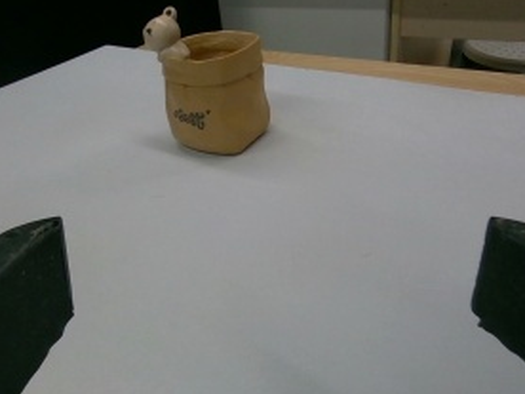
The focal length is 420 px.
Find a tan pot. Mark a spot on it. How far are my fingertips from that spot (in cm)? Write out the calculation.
Where the fingertips would meet: pixel (265, 227), depth ≈ 11.2 cm
Tan pot: pixel (217, 109), depth ≈ 30.2 cm
Forward = object depth - fingertip depth = 30.2 - 11.2 = 19.0 cm
Right of the fingertips ≈ -2.0 cm
Down from the fingertips ≈ -7.5 cm
Distance = sqrt(forward^2 + right^2 + down^2) = sqrt(19.0^2 + (-2.0)^2 + (-7.5)^2) = 20.5 cm
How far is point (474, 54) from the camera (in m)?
1.677
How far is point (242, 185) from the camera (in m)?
0.291
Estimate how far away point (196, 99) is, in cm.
30.2
